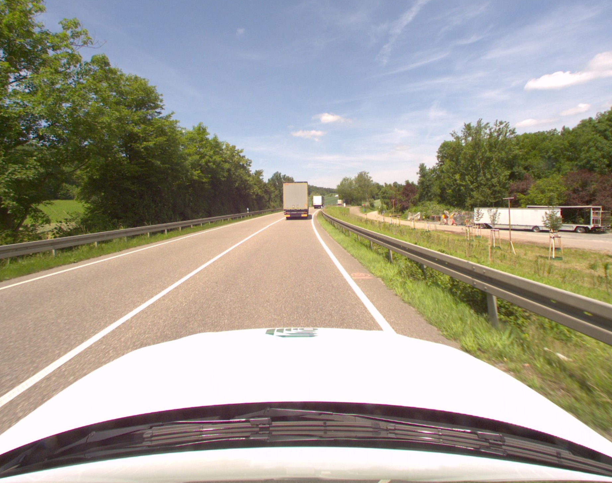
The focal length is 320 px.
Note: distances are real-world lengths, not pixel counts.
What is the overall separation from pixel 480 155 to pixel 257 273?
225ft

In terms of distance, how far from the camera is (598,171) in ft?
159

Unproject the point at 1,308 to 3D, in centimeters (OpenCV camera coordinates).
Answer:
(-483, 105, 496)

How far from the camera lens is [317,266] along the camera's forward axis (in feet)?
26.9

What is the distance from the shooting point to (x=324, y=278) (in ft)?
22.7

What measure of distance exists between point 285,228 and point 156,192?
1016 centimetres

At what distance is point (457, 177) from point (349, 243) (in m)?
63.6

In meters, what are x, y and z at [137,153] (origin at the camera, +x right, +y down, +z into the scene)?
(-11.24, -5.71, 20.20)

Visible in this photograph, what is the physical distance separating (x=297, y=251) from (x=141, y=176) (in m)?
18.0

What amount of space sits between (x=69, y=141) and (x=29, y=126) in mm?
1504

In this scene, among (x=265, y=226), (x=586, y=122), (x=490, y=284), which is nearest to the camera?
(x=490, y=284)

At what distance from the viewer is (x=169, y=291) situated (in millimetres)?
5895

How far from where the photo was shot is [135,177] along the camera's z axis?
21376 mm

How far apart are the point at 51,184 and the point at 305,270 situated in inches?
668

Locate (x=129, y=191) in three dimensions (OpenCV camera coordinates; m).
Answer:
(-11.60, -3.20, 20.18)

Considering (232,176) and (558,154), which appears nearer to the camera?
(232,176)

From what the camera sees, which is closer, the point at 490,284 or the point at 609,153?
the point at 490,284

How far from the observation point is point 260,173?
61.3m

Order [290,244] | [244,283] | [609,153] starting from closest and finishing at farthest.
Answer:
[244,283], [290,244], [609,153]

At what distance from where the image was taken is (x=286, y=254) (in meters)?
10.2

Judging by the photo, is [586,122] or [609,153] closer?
[609,153]

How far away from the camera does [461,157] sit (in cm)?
7156

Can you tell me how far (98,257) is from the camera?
33.2 ft
